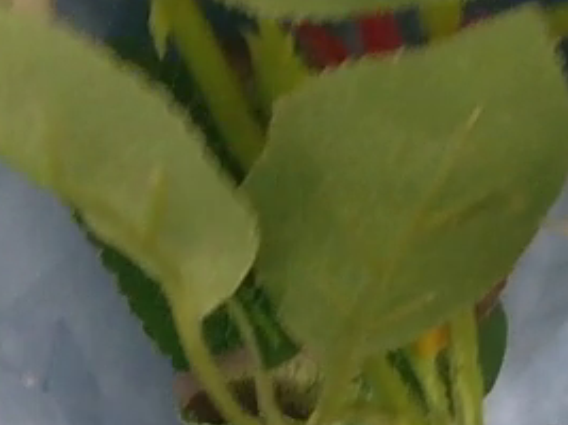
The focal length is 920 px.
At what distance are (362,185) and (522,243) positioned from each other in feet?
0.061

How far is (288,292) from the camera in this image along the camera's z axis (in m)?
0.089

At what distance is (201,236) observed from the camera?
82 mm

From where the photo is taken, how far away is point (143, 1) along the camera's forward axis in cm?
10.3

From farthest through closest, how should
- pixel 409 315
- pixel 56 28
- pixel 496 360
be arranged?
pixel 496 360
pixel 409 315
pixel 56 28

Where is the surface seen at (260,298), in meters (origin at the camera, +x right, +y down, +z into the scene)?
(-0.002, 0.009, 0.091)

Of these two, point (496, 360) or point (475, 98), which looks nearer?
point (475, 98)

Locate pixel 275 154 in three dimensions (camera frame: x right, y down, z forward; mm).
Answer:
(0, -5, 80)

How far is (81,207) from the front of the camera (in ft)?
0.267

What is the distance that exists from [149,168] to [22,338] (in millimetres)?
58

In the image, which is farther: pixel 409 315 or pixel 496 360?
pixel 496 360

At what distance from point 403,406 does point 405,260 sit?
1.30 inches

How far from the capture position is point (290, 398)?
9.6cm

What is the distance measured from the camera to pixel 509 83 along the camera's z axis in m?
0.072

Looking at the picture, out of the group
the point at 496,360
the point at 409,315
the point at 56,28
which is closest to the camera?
the point at 56,28

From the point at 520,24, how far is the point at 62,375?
0.286ft

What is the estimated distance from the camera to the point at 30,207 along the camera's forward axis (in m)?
0.116

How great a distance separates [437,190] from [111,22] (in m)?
0.044

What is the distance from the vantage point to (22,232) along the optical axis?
117mm

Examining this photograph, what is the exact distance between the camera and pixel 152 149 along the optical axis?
0.251ft

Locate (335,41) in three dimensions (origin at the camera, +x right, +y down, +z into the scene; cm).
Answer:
(0.5, -1.6, 9.0)
